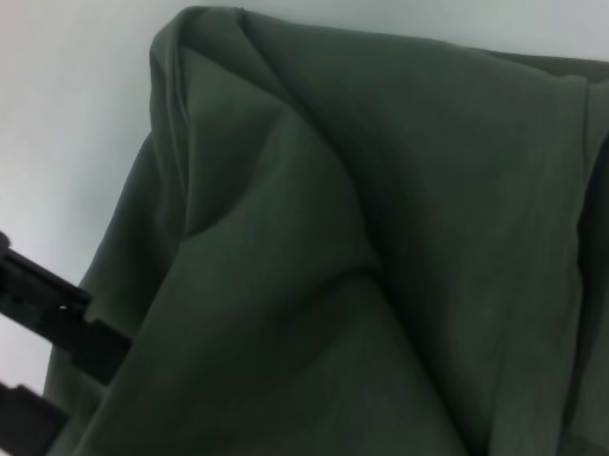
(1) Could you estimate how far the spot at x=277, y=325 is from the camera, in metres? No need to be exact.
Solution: Roughly 0.26m from the viewpoint.
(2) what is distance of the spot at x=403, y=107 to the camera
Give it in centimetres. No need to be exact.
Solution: Close to 31cm.
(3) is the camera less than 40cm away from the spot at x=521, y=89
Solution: yes
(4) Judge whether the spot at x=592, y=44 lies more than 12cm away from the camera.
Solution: yes
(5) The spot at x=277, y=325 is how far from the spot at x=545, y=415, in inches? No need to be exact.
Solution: They're about 4in apart.
